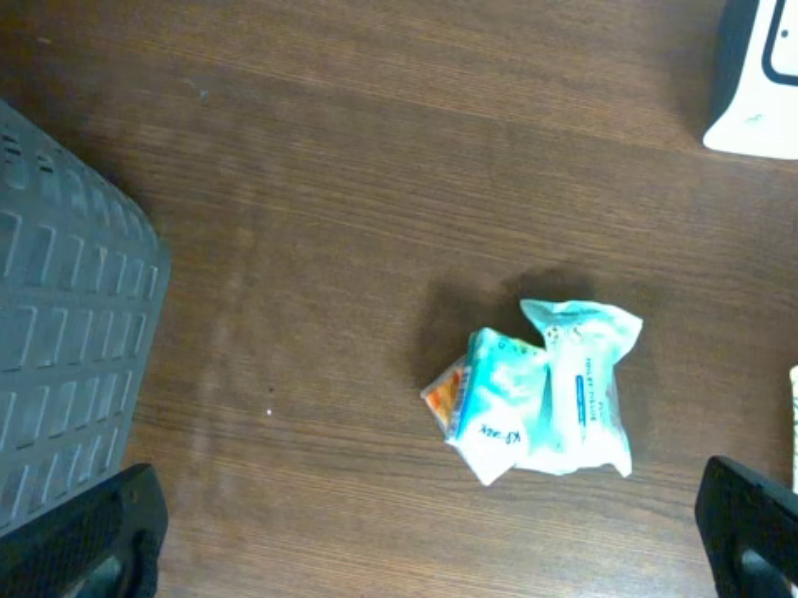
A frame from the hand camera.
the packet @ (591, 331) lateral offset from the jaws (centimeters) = 10.2 to the right
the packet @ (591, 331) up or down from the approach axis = down
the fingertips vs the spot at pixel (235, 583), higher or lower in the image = higher
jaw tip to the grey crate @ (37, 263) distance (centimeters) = 22.1
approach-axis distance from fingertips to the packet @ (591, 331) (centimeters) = 23.6
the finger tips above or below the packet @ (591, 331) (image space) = below
